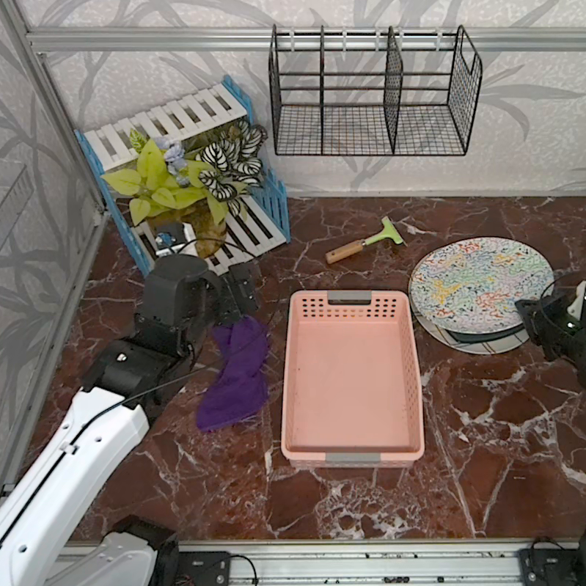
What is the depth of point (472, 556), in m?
0.782
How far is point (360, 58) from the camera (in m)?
1.022
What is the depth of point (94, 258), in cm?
114.1
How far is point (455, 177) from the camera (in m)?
1.243
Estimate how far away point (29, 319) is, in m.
1.011
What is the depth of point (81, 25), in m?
0.956
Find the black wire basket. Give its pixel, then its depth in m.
(331, 92), 1.076 m
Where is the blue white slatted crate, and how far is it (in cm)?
(103, 145), 92.6 cm
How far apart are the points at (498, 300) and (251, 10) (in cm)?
66.8
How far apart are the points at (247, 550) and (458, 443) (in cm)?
36.2
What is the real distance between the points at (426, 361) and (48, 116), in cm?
86.5
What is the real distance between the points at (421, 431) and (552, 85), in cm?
71.4
